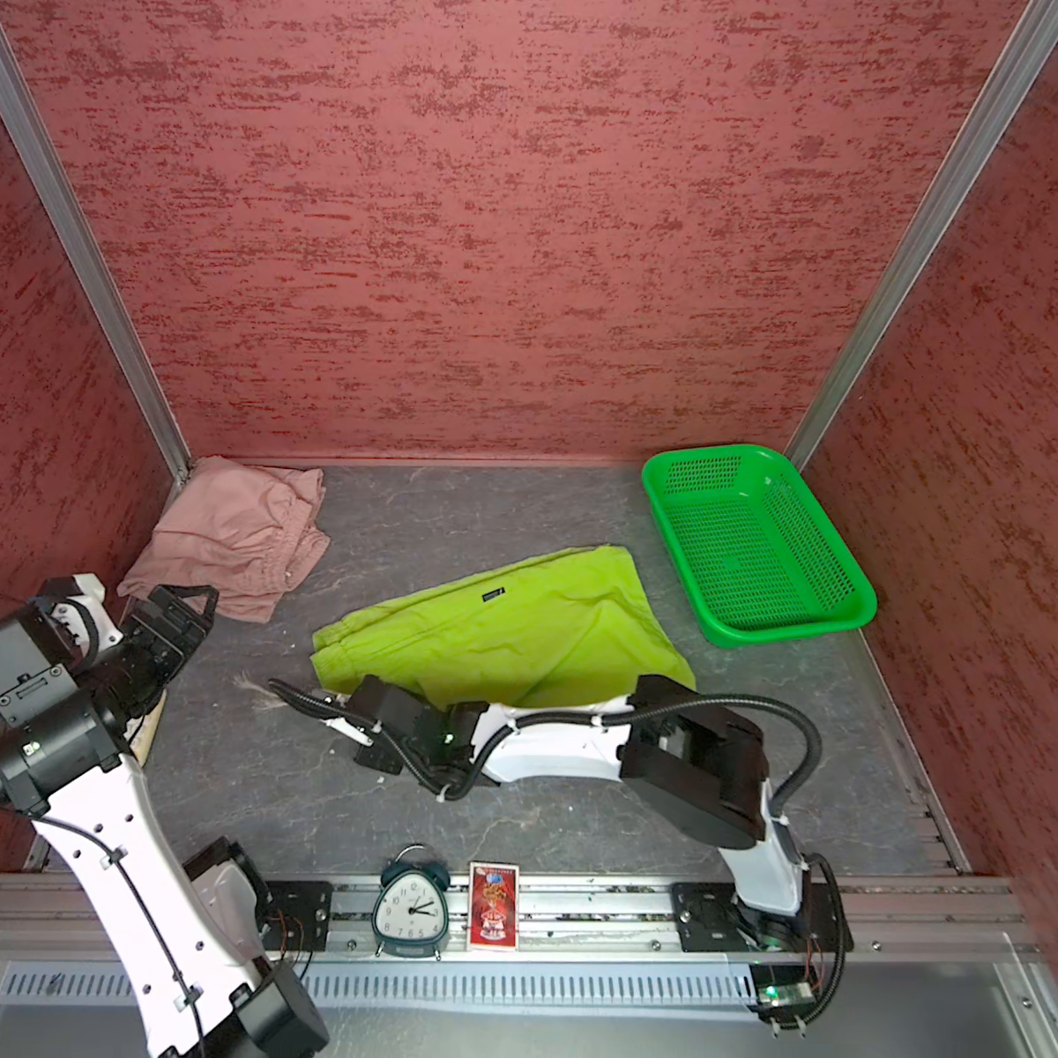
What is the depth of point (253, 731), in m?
0.904
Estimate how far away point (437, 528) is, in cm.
113.7
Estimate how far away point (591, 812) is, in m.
0.838
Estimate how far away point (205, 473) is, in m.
1.140
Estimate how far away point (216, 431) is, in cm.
121.5
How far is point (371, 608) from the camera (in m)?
1.014
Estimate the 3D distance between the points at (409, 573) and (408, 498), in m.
0.168
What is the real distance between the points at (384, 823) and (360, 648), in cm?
24.1
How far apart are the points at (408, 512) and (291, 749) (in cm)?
45.5
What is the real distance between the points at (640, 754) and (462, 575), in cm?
59.6
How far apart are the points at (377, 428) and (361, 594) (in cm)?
33.7
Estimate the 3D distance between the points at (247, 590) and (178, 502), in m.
0.230
